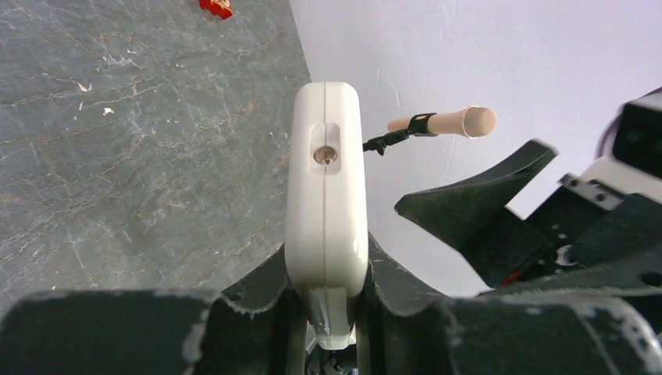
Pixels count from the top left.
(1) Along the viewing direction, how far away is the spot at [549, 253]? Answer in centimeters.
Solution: 22.2 cm
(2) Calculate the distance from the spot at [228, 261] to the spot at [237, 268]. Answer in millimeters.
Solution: 18 mm
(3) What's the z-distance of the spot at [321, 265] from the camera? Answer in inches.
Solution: 2.8 in
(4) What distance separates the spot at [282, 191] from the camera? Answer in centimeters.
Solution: 54.5 cm
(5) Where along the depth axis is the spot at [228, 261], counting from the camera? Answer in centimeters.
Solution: 39.7 cm
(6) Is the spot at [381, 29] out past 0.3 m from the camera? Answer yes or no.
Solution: yes
